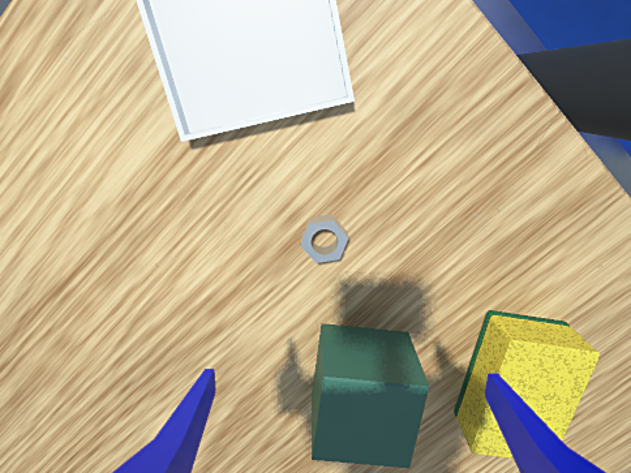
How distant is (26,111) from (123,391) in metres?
0.198

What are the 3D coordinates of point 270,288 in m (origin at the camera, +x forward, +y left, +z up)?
(0.293, 0.030, -0.035)

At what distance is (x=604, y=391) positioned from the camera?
0.322m

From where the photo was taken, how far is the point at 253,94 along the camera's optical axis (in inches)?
9.83

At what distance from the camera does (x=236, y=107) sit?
0.252 m

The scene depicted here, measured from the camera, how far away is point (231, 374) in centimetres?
31.5

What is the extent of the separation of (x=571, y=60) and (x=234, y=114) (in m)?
0.381

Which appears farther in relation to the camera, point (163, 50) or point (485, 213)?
point (485, 213)

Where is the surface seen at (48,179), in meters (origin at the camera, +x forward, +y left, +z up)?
(0.268, 0.163, 0.035)

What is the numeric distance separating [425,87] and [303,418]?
0.244 m

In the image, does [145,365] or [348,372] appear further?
[145,365]

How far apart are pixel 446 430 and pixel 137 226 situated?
0.267 m

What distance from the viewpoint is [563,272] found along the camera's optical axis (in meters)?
0.291

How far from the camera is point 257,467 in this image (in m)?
0.343

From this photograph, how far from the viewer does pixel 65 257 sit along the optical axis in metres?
0.284

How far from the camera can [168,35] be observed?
23.9 centimetres

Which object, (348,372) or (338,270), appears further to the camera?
(338,270)
